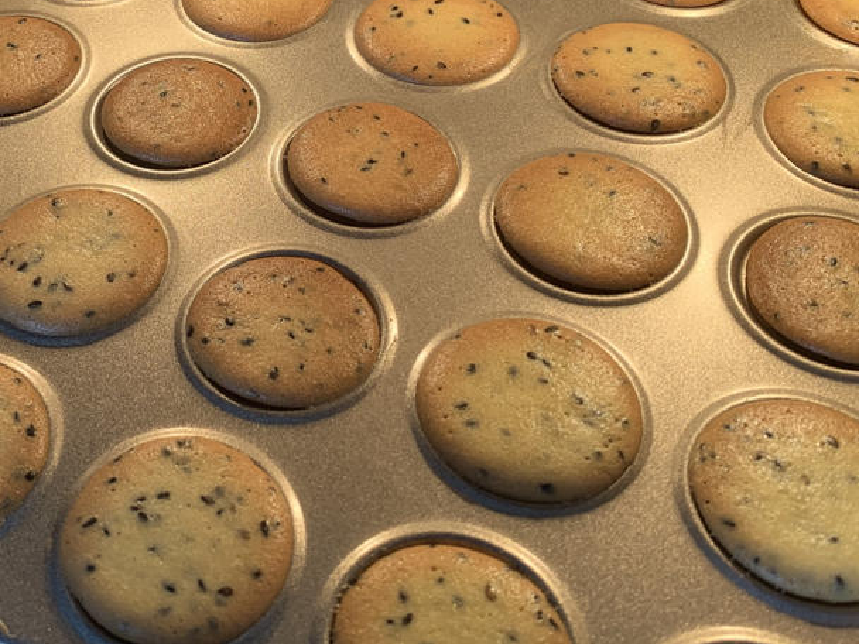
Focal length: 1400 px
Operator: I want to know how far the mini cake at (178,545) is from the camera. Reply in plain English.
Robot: Looking through the camera, the mini cake at (178,545) is about 26.3 centimeters away.
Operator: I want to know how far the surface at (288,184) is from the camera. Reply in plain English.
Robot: Looking through the camera, the surface at (288,184) is about 32.3 centimeters away.
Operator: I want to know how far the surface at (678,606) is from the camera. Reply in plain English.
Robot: Looking through the camera, the surface at (678,606) is about 25.0 centimeters away.
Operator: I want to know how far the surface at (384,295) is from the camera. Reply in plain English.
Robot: Looking through the camera, the surface at (384,295) is about 29.9 centimeters away.
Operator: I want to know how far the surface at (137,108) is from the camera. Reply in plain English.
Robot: Looking through the camera, the surface at (137,108) is about 33.8 centimeters away.
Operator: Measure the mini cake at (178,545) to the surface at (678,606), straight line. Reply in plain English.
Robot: A straight line from the mini cake at (178,545) to the surface at (678,606) would be 9.1 centimeters long.
